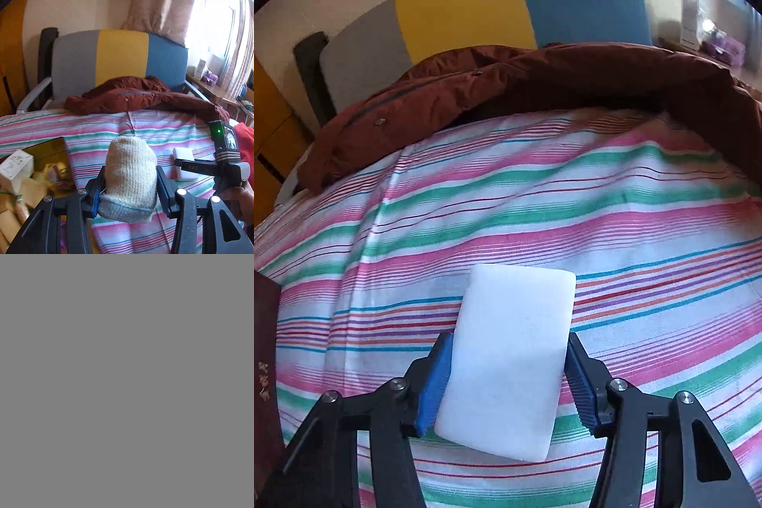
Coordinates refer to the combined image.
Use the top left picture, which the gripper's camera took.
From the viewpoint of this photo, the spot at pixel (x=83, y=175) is 24 centimeters away.
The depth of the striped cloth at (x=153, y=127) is 39 centimeters.
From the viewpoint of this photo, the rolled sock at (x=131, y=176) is 9 centimeters away.
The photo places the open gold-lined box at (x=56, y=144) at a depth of 26 centimeters.
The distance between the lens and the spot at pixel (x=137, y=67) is 84 centimeters.
